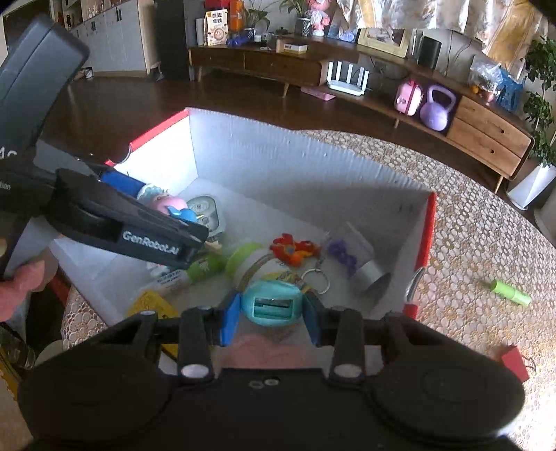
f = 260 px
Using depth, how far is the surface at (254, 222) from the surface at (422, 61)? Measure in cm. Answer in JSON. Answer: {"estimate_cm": 163.3}
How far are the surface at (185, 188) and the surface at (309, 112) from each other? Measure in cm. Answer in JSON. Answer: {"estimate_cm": 145.0}
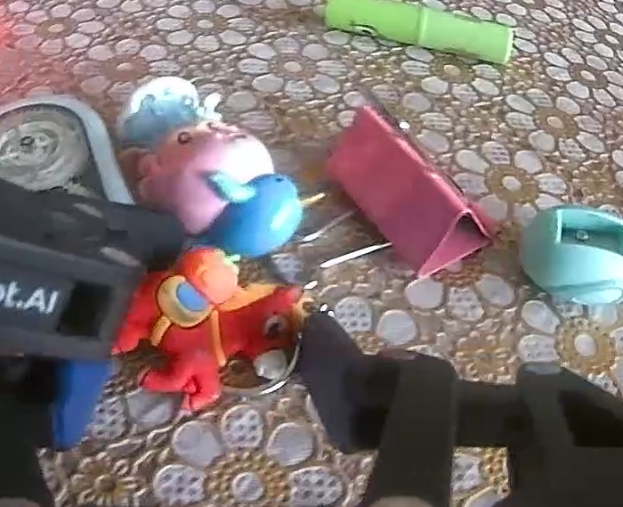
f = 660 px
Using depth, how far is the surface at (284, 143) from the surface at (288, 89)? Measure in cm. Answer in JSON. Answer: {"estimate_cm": 3.1}
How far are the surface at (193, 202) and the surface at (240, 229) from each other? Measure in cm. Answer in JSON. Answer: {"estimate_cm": 1.4}
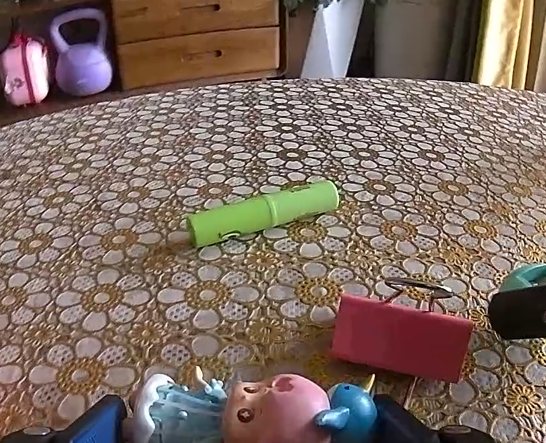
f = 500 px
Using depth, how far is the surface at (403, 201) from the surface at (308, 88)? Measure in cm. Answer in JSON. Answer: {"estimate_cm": 20.1}
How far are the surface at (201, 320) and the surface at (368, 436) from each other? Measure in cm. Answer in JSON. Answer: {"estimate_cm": 9.7}
